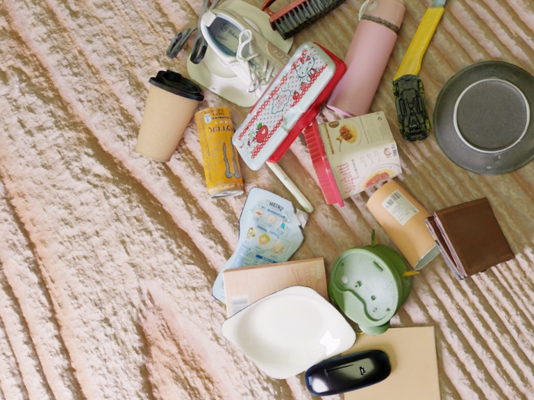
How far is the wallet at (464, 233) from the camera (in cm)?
90.6
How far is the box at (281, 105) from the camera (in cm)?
94.3
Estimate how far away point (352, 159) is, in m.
0.899
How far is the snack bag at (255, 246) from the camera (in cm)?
101.6
